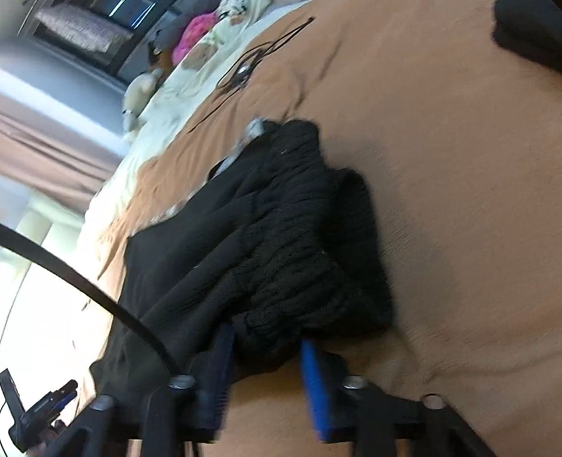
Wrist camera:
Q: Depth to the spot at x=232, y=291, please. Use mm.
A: 115 mm
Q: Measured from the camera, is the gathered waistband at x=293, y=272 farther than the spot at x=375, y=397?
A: yes
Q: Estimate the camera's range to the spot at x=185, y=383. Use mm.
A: 74 mm
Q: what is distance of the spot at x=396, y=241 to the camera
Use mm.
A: 128 mm
